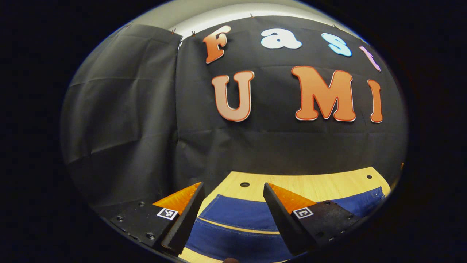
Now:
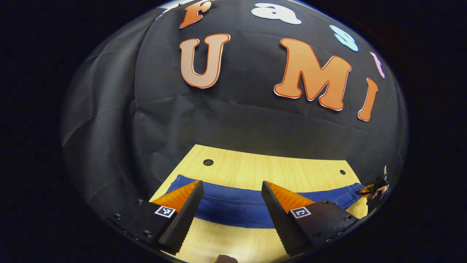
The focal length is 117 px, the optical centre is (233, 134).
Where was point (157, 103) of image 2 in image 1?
[200, 134]
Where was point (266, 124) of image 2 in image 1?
[294, 146]
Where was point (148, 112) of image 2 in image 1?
[192, 141]
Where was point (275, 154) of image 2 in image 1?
[305, 173]
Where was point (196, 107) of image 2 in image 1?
[233, 138]
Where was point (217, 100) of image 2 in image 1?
[251, 130]
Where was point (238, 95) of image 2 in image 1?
[267, 124]
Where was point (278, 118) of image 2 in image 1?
[302, 139]
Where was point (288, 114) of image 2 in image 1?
[309, 133]
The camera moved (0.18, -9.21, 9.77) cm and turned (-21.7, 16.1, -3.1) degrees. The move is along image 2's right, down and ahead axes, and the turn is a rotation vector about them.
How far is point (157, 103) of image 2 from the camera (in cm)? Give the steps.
Match in image 1: (200, 134)
Lens distortion: too large to triangulate
Depth by eye ≈ 50.4 cm
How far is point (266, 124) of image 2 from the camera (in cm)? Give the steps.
Match in image 1: (294, 146)
Lens distortion: too large to triangulate
Depth by eye ≈ 53.3 cm
